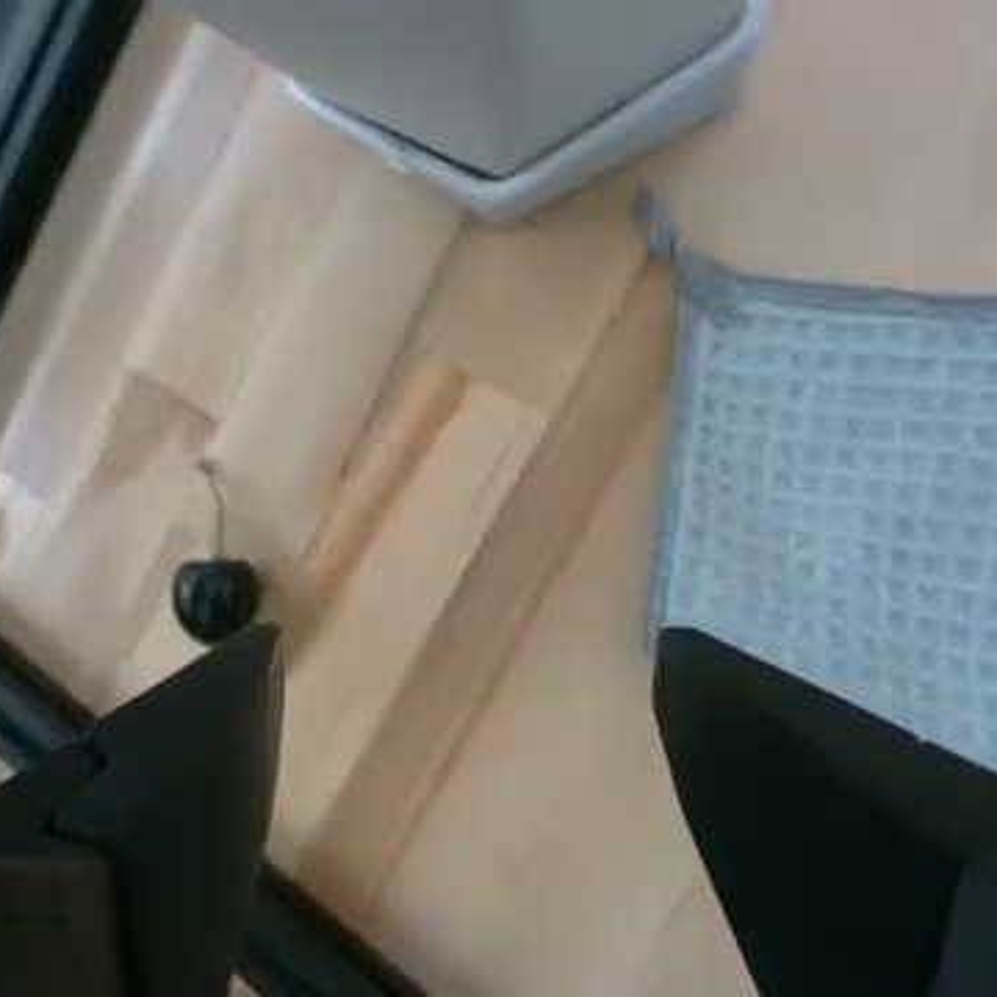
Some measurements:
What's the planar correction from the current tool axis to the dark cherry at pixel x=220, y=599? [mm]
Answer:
It's 61 mm left and 60 mm down.
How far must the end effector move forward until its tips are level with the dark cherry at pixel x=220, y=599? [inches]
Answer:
About 5.6 in.
